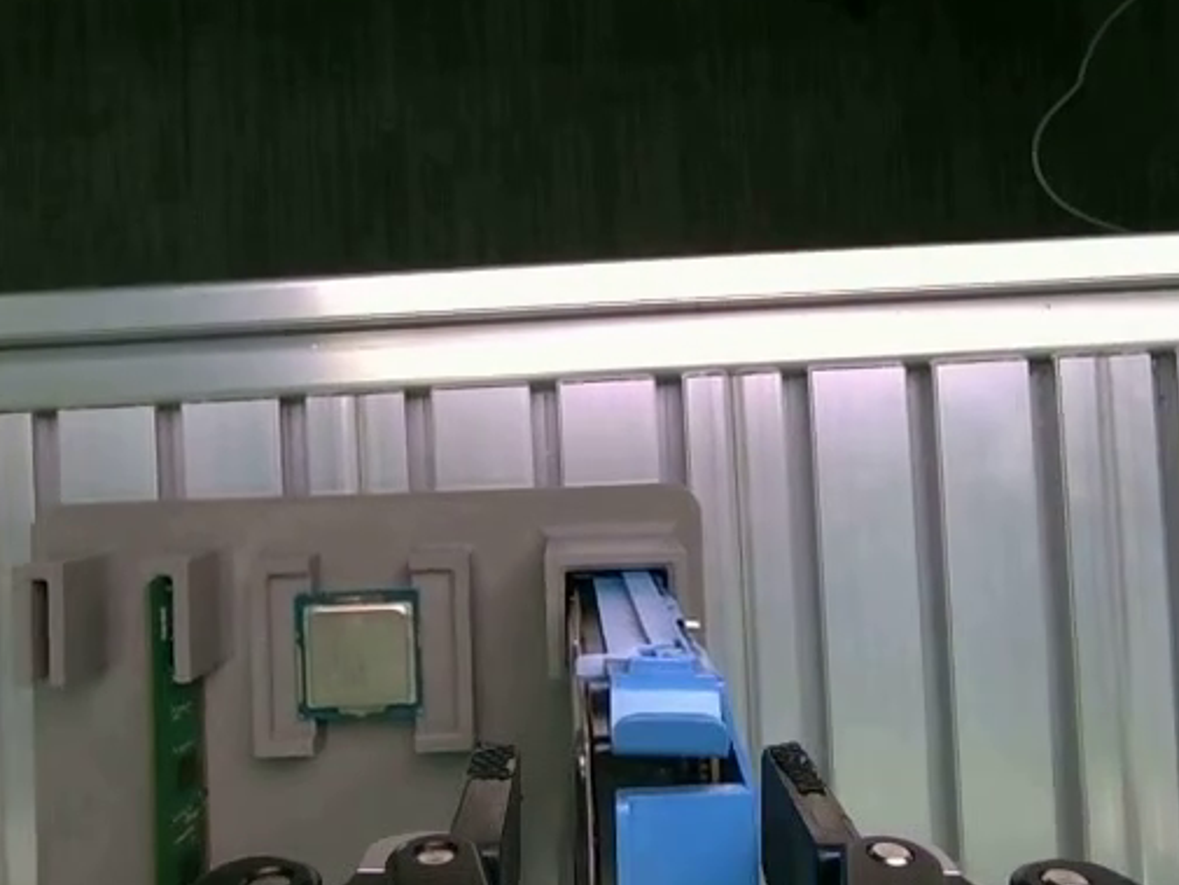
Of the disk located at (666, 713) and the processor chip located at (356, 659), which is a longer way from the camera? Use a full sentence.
Of the disk located at (666, 713) and the processor chip located at (356, 659), the one farther from the camera is the processor chip.
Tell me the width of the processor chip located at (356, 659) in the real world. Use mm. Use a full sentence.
From the image, the width of the processor chip located at (356, 659) is estimated at 35 mm.
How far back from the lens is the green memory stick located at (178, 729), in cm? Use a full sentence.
The estimated depth of the green memory stick located at (178, 729) from the camera is 26.5 cm.
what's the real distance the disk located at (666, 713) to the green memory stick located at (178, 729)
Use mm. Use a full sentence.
A straight line from the disk located at (666, 713) to the green memory stick located at (178, 729) would be 190 mm long.
